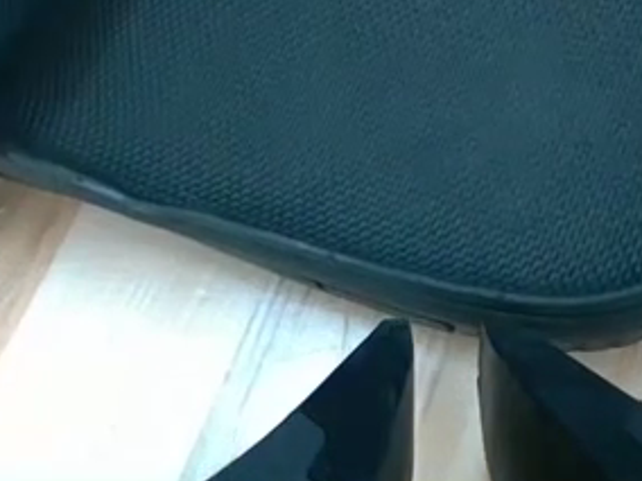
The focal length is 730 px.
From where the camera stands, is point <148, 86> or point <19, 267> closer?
point <148, 86>
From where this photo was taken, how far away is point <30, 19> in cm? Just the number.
13.5
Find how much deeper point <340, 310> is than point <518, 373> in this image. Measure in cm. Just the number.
5.4
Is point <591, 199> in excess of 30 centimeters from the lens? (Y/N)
N.
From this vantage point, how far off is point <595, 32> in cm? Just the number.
11.7
